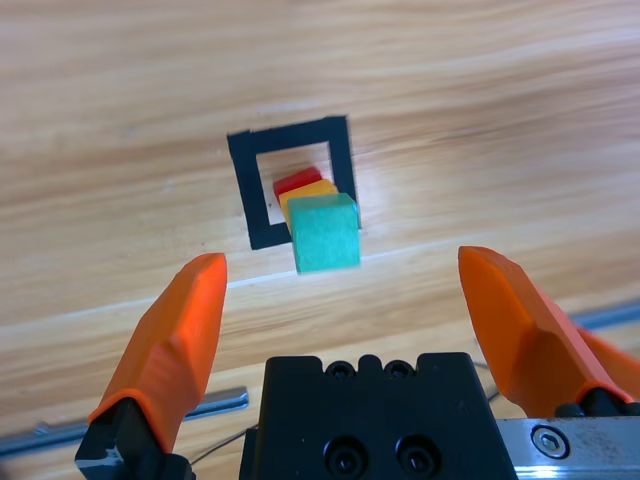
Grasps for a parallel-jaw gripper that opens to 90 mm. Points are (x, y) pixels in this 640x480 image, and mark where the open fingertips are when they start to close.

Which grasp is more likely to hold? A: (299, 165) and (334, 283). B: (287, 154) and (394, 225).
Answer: A

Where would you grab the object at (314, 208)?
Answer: [[273, 233], [365, 220]]

